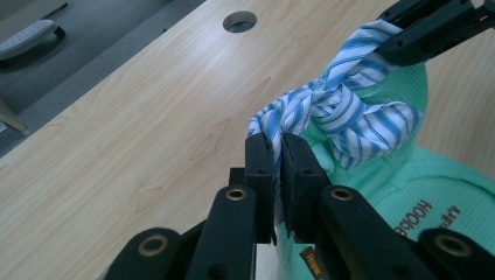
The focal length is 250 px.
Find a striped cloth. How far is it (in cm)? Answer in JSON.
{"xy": [368, 130], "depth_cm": 11.7}
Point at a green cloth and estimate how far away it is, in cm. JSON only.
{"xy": [426, 193], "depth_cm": 19.7}
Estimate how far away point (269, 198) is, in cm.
7.7
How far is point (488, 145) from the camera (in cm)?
22.2
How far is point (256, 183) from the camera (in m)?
0.08
